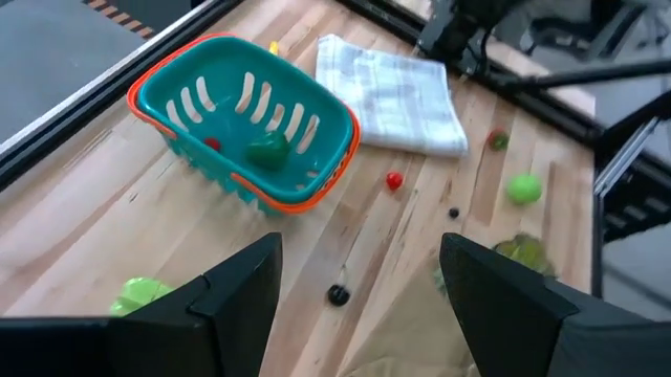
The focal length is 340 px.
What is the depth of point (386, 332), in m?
0.403
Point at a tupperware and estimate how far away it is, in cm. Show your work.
Position in the image: (168, 94)
Endpoints: (167, 56), (333, 184)
Size in pixels = √((333 - 167)² + (184 - 56)²) = 210 px
Physical size ≈ 24.7 cm
Distance = focal length · physical size / size in pixels = 340 · 24.7 / 210 = 40.0 cm
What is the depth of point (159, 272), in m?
0.365
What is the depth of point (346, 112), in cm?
41.6
